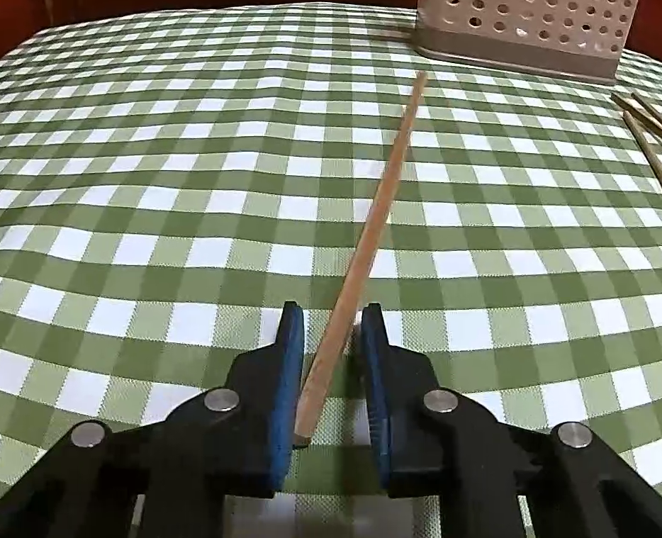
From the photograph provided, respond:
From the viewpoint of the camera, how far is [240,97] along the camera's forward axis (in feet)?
0.76

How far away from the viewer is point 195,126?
210mm

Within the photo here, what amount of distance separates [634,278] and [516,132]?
11.2cm

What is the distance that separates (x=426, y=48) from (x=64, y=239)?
0.27 m

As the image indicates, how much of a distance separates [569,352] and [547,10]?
0.26 m

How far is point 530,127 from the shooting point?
0.23 meters

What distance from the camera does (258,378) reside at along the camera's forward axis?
0.286 ft

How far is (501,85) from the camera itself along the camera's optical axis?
10.44 inches

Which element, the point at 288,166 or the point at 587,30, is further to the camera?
the point at 587,30

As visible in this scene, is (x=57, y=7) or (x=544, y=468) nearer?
(x=544, y=468)

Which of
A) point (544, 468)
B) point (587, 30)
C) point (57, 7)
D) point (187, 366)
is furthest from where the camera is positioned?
point (57, 7)

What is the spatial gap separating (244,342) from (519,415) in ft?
0.28

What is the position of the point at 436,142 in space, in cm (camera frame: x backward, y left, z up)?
(-20.8, -5.3, 6.3)

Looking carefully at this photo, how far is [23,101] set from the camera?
0.23 meters

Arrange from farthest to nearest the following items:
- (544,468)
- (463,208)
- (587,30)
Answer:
(587,30), (463,208), (544,468)

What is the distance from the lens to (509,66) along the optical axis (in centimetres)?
28.2

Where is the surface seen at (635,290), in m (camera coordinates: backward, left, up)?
(-0.144, -0.121, -0.013)

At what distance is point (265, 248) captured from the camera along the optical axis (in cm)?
15.3

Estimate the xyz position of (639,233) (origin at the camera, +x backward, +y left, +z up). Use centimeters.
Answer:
(-16.7, -14.4, 1.2)

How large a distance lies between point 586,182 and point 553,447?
173mm

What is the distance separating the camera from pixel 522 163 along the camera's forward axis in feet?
0.66

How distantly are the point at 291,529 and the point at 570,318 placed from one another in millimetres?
111

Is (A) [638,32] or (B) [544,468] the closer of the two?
(B) [544,468]
